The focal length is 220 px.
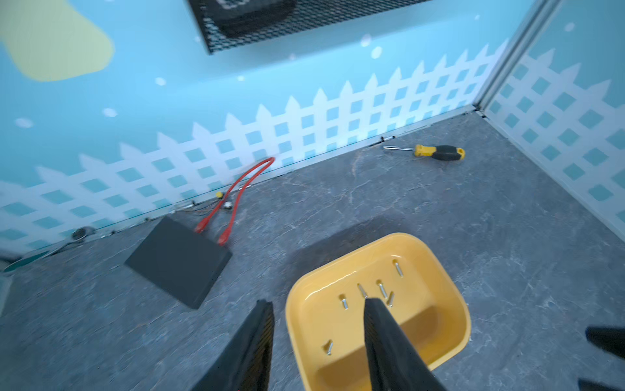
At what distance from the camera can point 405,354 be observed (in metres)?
0.065

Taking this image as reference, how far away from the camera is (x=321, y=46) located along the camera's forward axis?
377 millimetres

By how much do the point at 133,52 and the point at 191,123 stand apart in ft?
0.387

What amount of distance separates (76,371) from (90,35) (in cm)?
44.7

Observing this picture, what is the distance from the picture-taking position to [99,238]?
446 mm

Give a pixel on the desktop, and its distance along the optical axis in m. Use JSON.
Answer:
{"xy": [372, 189], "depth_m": 0.493}

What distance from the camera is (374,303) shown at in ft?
0.289

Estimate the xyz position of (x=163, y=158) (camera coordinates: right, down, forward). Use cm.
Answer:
(-28.8, -5.5, 41.4)

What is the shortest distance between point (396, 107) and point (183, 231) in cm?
55.6

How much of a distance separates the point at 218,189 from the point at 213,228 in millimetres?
108

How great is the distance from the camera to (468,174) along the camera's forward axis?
50.8 centimetres

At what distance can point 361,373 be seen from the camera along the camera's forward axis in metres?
0.321

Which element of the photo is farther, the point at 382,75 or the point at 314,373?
the point at 382,75

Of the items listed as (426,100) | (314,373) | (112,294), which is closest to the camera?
(314,373)

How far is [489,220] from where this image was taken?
17.62 inches

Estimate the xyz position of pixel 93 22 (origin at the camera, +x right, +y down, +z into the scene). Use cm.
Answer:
(-26.1, -18.3, 25.6)

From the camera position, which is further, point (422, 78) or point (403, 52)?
point (422, 78)

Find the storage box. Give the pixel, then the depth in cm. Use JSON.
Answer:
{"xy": [449, 291], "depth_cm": 33.1}

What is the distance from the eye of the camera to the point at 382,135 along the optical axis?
0.603 m
